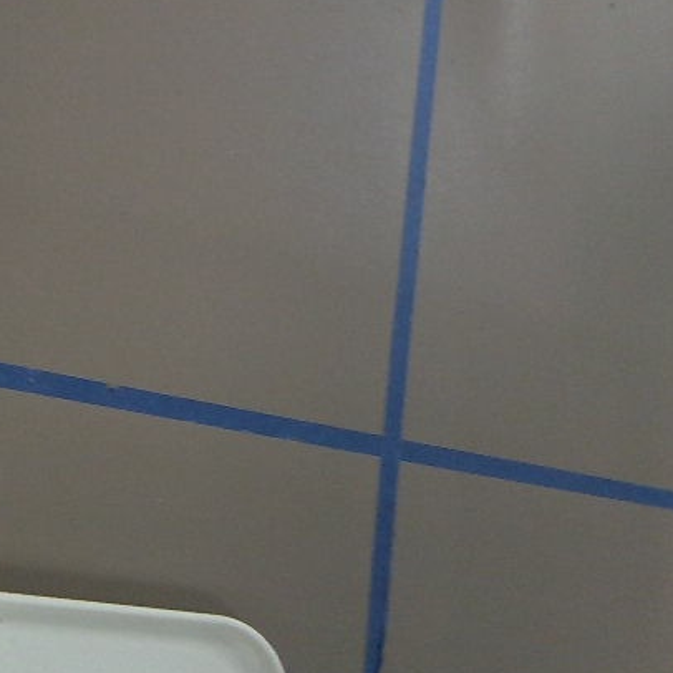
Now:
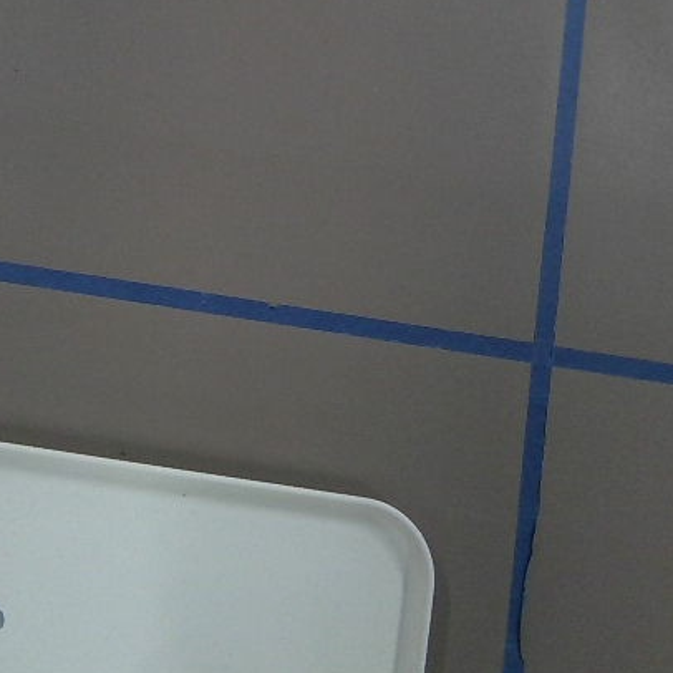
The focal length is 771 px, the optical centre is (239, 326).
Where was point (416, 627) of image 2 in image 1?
out of view
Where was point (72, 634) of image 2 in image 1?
out of view
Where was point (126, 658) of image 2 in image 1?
out of view
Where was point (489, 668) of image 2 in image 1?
out of view
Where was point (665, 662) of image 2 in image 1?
out of view
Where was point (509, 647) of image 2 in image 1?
out of view
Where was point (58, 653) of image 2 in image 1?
out of view
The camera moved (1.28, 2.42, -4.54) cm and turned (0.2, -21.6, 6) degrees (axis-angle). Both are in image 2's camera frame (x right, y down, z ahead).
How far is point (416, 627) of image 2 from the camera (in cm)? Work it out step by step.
Match in image 1: out of view, so can't triangulate
Depth ≈ 35.0 cm
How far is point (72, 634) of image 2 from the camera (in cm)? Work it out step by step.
Match in image 1: out of view, so can't triangulate
Depth ≈ 35.0 cm
